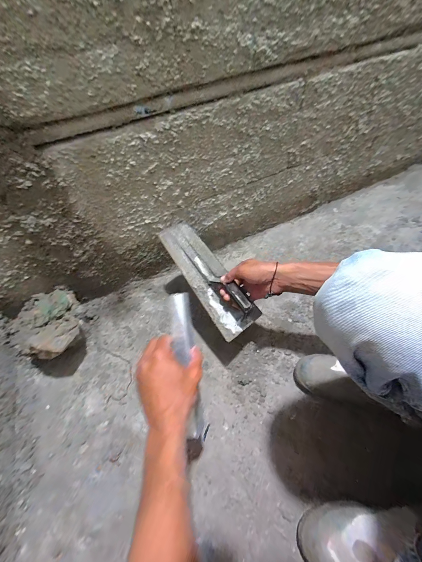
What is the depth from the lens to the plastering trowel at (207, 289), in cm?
54.0
